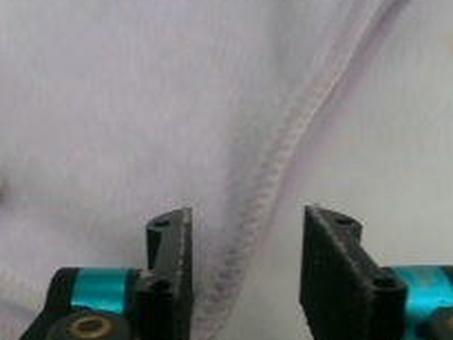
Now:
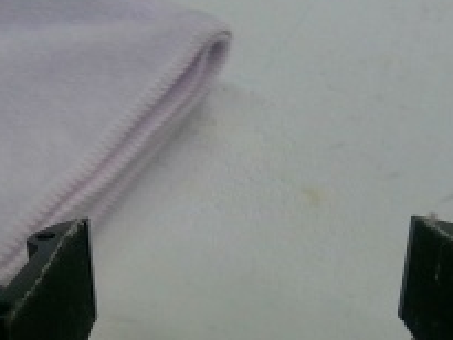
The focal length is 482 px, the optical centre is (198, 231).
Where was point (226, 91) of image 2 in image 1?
out of view
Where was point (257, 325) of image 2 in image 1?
[395, 192]
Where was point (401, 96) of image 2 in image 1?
out of view
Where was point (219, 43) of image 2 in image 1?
out of view
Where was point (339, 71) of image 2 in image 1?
out of view
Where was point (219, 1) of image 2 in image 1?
out of view
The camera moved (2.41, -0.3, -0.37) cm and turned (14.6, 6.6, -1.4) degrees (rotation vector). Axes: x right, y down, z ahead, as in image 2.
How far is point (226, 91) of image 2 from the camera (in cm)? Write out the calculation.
In image 1: out of view, so can't triangulate
Depth by eye: about 23.2 cm
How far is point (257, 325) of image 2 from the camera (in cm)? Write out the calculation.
In image 1: (395, 192)
Lens distortion: small
With the camera's turn undone = (395, 192) rotated by (-14.6, -6.6, 1.4) degrees = (334, 319)
Disparity in x = 334 - 257 = 77 px
Pixels from centre = 334 - 198 = 136 px
Depth = (focal length * move right - pixels from centre * move ahead) / disparity = (482 * 2.41 - 136 * (-0.37)) / 77 = (1161.62 - (-50.32)) / 77 = 1211.94 / 77 = 15.7 cm
